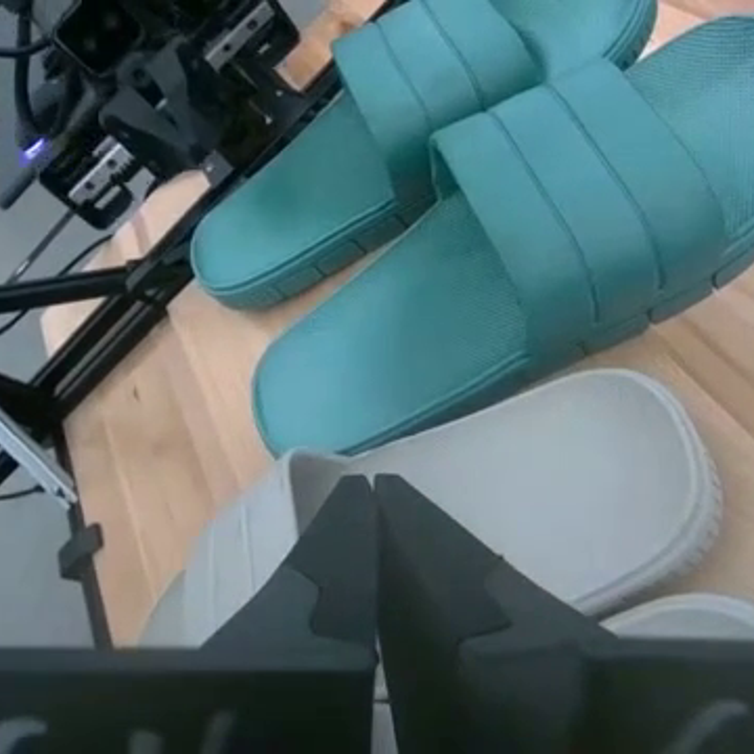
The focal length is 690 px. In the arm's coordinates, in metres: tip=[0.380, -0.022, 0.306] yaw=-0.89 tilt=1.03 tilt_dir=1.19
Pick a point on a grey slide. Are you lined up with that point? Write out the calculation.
Grey slide: pixel (570, 472)
Going straight down, the gripper lands at: (634, 612)
Error right in the image ~ -0.010 m
Error up in the image ~ 0.045 m
Image right, in the arm's axes = (cos(yaw), sin(yaw)) = (cos(-0.89), sin(-0.89)) = (0.629, -0.777)
Image up, in the arm's axes = (-sin(yaw), cos(yaw)) = (0.777, 0.629)
Move = error right * image right + error up * image up = -0.010 * (0.629, -0.777) + 0.045 * (0.777, 0.629) = (0.029, 0.036) m
Target = tip + move = (0.380, -0.022) + (0.029, 0.036) = (0.409, 0.014) m
Distance to move = sqrt(0.029**2 + 0.036**2) = 0.046 m
Lined up (within 0.02 m)? 0.046 >= 0.02, so no
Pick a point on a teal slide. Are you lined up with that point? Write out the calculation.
Teal slide: pixel (621, 181)
Going straight down, the gripper lands at: (634, 612)
Error right in the image ~ 0.031 m
Error up in the image ~ 0.136 m
Image right, in the arm's axes = (cos(yaw), sin(yaw)) = (cos(-0.89), sin(-0.89)) = (0.629, -0.777)
Image up, in the arm's axes = (-sin(yaw), cos(yaw)) = (0.777, 0.629)
Move = error right * image right + error up * image up = 0.031 * (0.629, -0.777) + 0.136 * (0.777, 0.629) = (0.125, 0.061) m
Target = tip + move = (0.380, -0.022) + (0.125, 0.061) = (0.505, 0.039) m
Distance to move = sqrt(0.125**2 + 0.061**2) = 0.139 m
Lined up (within 0.02 m)? 0.139 >= 0.02, so no
